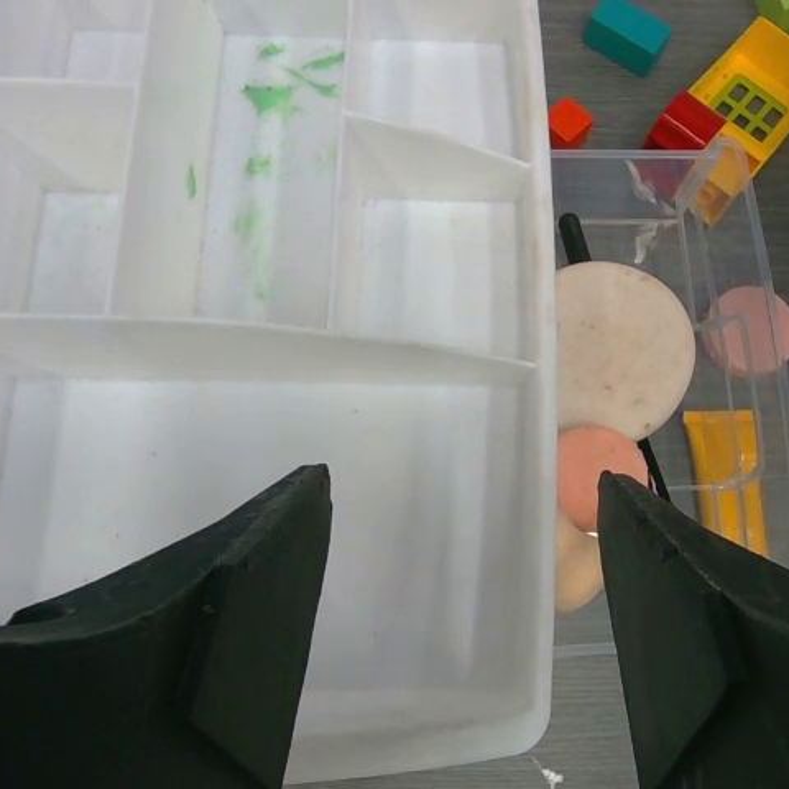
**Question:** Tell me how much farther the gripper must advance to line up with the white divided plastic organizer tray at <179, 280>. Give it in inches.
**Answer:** 3.1

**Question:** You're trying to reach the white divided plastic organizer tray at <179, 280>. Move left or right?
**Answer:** left

